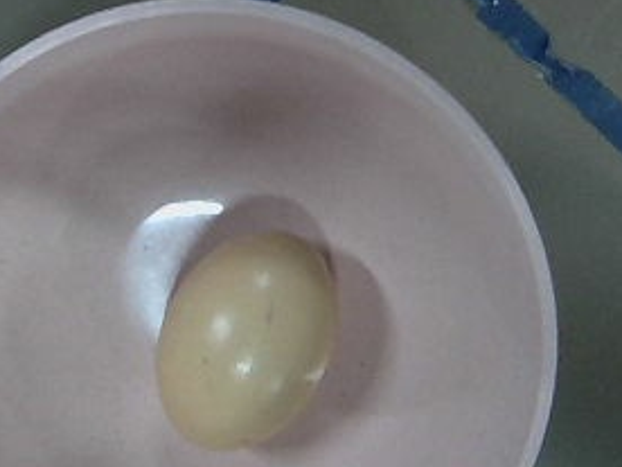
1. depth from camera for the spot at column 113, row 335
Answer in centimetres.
27.9
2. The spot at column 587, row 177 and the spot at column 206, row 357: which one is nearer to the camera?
spot at column 206, row 357
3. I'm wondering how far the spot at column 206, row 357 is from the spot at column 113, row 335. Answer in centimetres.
4.1
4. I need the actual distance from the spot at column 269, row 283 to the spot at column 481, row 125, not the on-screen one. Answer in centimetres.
7.7
